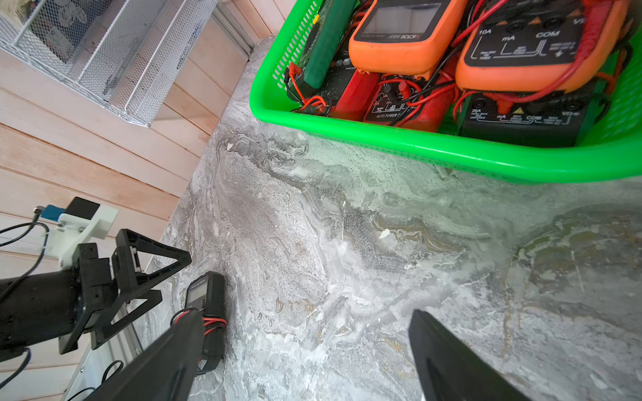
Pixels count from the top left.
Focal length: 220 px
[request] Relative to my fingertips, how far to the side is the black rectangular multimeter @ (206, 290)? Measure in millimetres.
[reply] left 151 millimeters
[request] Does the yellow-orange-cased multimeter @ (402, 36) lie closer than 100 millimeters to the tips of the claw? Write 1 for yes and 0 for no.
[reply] 0
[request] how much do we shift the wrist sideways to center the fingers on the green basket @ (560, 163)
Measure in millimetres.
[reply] right 124 millimeters
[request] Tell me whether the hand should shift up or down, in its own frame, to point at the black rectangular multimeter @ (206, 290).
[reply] down
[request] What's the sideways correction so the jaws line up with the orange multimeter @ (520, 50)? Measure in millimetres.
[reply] right 140 millimeters
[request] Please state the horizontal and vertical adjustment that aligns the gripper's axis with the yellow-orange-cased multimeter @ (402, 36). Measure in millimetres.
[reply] right 77 millimeters and up 117 millimeters
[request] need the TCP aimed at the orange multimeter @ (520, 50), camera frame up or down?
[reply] up
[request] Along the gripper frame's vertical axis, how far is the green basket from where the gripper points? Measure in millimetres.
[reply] up 53 millimeters
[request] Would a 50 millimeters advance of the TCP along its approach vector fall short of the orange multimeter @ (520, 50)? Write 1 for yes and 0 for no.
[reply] 1
